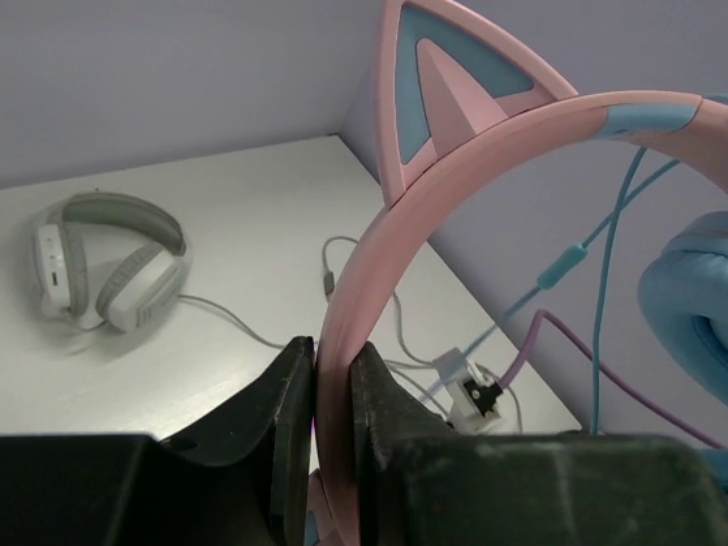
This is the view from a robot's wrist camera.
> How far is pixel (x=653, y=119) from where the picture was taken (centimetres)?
Somewhere near 12.9 centimetres.
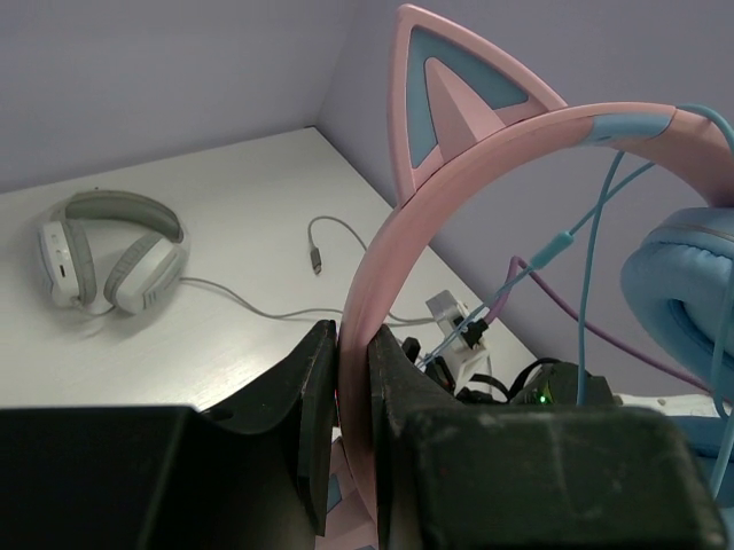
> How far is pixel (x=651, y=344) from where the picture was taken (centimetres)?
Somewhere near 71.6 centimetres.
